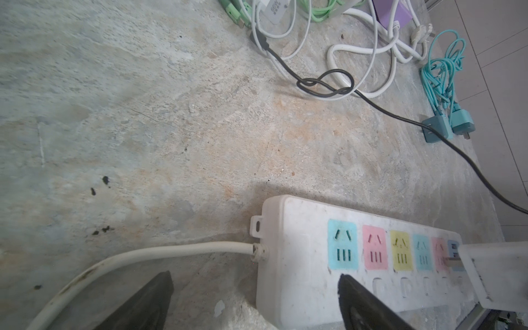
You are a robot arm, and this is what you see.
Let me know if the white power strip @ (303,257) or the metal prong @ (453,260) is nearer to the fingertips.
The white power strip.

